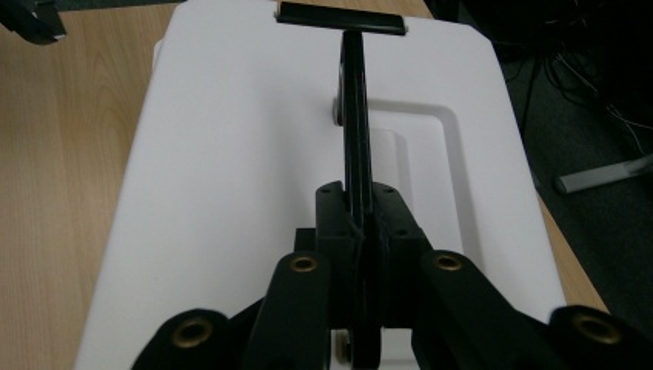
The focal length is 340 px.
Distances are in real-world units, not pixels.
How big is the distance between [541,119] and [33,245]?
162.7 centimetres

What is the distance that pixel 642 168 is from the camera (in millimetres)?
1273

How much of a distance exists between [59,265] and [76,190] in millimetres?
72

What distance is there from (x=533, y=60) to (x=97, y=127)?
175.2 centimetres

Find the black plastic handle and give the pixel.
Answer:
(339, 19)

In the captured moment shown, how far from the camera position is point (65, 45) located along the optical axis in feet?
1.247

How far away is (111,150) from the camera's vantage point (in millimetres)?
345

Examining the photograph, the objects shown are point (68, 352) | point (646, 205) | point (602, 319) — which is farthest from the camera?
point (646, 205)

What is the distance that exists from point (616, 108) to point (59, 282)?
1942 millimetres

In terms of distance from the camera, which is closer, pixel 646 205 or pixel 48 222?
pixel 48 222

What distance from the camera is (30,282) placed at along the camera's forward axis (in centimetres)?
28.7

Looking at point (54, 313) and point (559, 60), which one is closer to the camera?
point (54, 313)

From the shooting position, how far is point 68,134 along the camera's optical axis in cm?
34.2

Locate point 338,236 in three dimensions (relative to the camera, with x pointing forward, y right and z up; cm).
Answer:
(7.6, 0.3, -1.2)

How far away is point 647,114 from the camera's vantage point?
57.33 inches

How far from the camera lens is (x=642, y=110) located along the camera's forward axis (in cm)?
146.0

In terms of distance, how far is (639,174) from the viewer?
51.43 inches

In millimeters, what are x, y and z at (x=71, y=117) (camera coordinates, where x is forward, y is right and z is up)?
(350, -268, 70)
